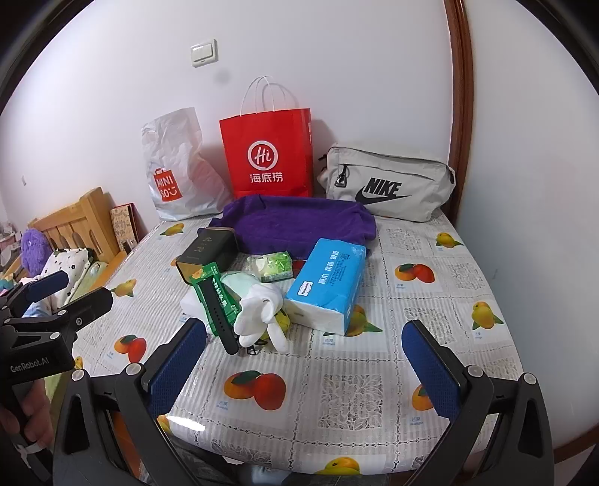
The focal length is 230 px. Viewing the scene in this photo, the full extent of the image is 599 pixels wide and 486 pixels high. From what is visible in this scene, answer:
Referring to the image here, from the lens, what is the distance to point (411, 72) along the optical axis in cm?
47.4

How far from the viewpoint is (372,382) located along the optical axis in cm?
25.3

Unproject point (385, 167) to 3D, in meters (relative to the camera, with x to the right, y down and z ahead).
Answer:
(0.205, -0.221, 0.530)

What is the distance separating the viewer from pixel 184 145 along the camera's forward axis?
49.0 centimetres

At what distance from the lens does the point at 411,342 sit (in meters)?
0.096

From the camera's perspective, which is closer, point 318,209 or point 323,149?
point 318,209

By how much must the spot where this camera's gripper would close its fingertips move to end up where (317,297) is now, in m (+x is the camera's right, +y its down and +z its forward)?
(0.016, 0.022, 0.176)

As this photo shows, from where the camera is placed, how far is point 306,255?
45.2cm

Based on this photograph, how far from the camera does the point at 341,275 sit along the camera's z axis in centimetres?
33.3

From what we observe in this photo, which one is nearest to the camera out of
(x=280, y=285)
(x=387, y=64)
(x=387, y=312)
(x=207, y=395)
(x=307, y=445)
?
(x=307, y=445)

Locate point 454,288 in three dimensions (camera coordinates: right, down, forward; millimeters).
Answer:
(283, 64, 364)

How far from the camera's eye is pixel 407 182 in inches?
20.42

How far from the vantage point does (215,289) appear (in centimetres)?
34.0

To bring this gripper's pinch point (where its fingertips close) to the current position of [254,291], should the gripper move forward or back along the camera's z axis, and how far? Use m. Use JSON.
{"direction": "forward", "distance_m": 0.166}

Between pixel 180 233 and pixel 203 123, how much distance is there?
37.1cm

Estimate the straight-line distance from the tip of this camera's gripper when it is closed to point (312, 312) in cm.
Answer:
18.3

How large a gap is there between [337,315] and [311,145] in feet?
1.635

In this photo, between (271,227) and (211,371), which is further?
(271,227)

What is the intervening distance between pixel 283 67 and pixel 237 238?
51.7cm

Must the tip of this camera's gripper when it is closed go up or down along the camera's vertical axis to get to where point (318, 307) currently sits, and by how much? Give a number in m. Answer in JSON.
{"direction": "down", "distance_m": 0.033}

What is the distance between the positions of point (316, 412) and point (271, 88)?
760 millimetres

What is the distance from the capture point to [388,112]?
1.863 ft

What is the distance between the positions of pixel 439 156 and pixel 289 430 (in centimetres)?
82.5

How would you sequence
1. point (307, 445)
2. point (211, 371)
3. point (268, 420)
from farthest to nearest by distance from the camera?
point (211, 371) → point (268, 420) → point (307, 445)

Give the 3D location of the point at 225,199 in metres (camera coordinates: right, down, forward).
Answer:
(-0.238, -0.165, 0.652)

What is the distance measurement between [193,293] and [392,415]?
0.350 m

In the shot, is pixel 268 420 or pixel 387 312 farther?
pixel 387 312
